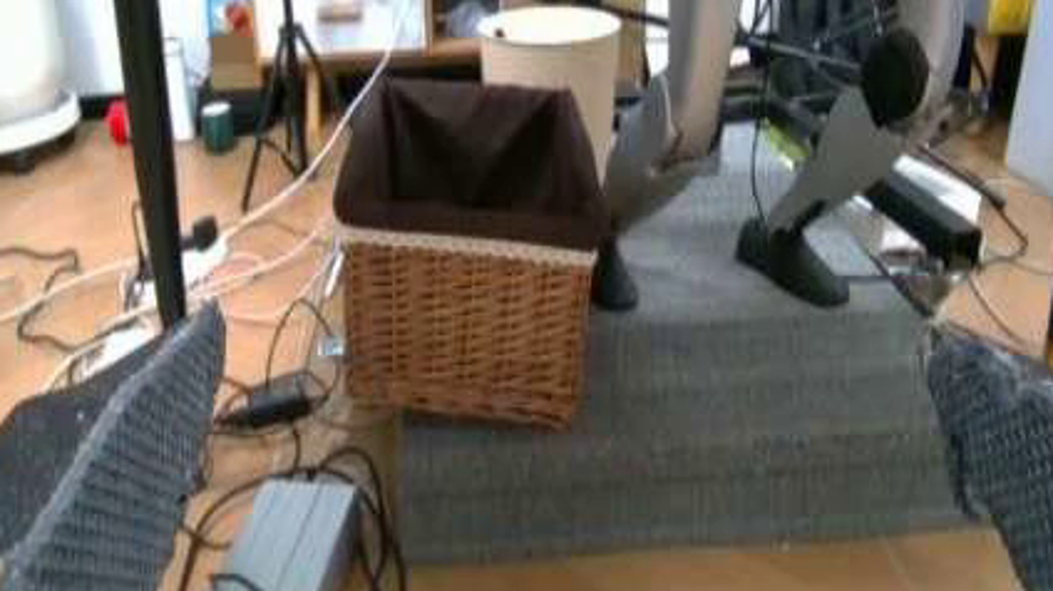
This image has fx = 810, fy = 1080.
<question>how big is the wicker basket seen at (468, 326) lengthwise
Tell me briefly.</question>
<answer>close to 0.294 m</answer>
